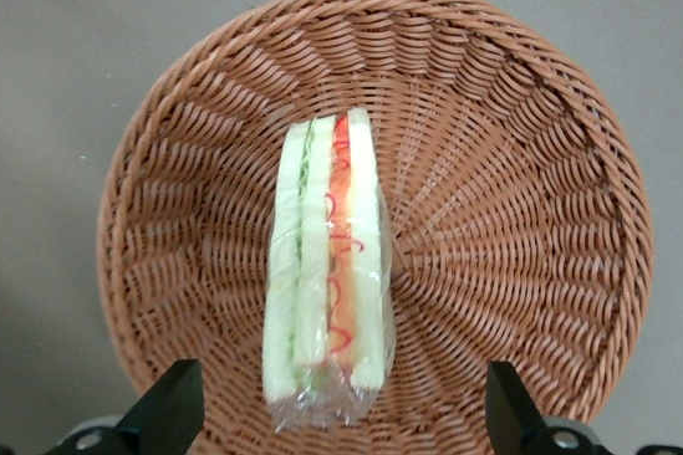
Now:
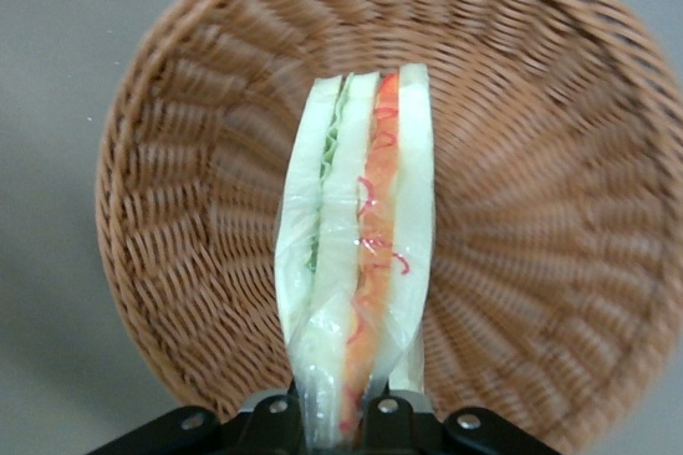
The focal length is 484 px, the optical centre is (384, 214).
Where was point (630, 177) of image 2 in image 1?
[584, 205]
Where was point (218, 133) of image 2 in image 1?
[214, 170]
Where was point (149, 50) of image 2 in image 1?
[161, 93]
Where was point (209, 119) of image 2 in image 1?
[207, 157]
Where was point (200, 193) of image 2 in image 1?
[195, 227]
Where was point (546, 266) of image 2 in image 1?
[516, 287]
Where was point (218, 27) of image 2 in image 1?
[224, 75]
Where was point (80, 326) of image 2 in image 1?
[57, 365]
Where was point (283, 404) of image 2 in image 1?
on the gripper
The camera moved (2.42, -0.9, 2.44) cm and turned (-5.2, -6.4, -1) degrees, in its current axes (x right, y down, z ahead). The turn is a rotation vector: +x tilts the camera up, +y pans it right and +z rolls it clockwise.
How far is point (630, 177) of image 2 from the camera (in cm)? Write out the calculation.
Same point in image 1: (584, 205)
Lens distortion: small
With the camera's turn undone = (584, 205) rotated by (5.2, 6.4, 1) degrees = (653, 163)
Parallax in x = 653 - 630 = 23 px
Pixels from centre = 653 - 384 = 269 px
Depth = (focal length * move right - pixels from centre * move ahead) / parallax = (484 * 2.42 - 269 * 2.44) / 23 = (1171.28 - 656.36) / 23 = 514.92 / 23 = 22.4 cm
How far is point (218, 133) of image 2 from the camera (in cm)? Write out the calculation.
Same point in image 1: (214, 170)
Lens distortion: small
With the camera's turn undone = (214, 170) rotated by (5.2, 6.4, 1) degrees = (272, 125)
Parallax in x = 272 - 218 = 54 px
Pixels from centre = 272 - 384 = -112 px
Depth = (focal length * move right - pixels from centre * move ahead) / parallax = (484 * 2.42 - (-112) * 2.44) / 54 = (1171.28 - (-273.28)) / 54 = 1444.56 / 54 = 26.8 cm
